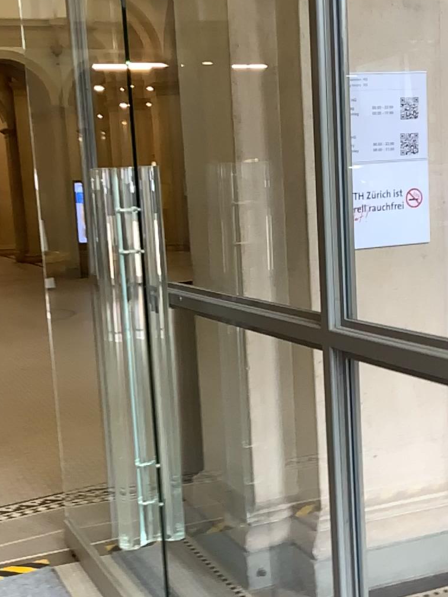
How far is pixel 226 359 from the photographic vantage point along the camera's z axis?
3490 mm

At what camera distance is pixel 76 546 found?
397 centimetres

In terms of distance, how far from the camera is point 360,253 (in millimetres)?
3341

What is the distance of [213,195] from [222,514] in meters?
1.25

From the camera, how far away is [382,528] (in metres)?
3.48

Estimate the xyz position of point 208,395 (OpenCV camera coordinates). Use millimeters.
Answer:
(-59, 388, 3769)

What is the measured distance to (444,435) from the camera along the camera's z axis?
3586 mm

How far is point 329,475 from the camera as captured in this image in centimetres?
188

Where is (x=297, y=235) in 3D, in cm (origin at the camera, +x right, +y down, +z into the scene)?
(26, -22, 330)

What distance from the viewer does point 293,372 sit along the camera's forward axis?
137 inches

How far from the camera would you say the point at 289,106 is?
3.30 m

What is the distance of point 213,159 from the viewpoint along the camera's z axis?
357 cm

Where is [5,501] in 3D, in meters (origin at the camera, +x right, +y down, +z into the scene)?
(-1.06, 0.99, 4.55)
